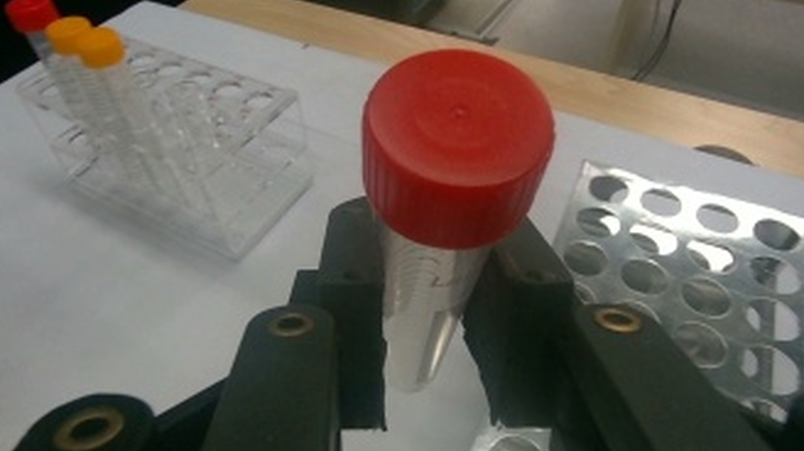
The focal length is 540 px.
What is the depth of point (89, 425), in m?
0.059
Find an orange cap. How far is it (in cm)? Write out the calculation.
Location: (101, 45)
Edge pixels: (81, 58), (118, 39)
Apparent span = √((118 - 81)² + (58 - 39)²) = 42 px
True span ≈ 1.9 cm
Distance from the camera = focal length · true span / apparent span = 540 · 1.9 / 42 = 24.4 cm
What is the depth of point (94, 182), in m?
0.366
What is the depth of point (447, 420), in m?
0.254
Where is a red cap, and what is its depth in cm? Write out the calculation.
Location: (459, 121)
Edge pixels: (458, 52), (458, 248)
Apparent span = 248 - 52 = 196 px
True span ≈ 1.9 cm
Distance from the camera = focal length · true span / apparent span = 540 · 1.9 / 196 = 5.2 cm
